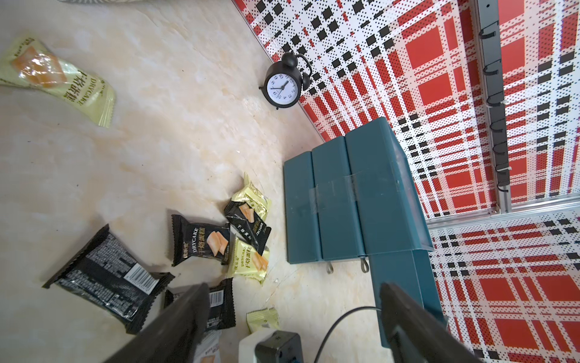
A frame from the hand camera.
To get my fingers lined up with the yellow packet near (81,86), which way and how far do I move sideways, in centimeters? Left 19.8 centimetres.
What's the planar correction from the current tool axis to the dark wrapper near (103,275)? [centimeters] Left 16.2 centimetres; down 5.9 centimetres.
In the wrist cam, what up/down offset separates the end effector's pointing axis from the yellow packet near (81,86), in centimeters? Up 7.5 centimetres.
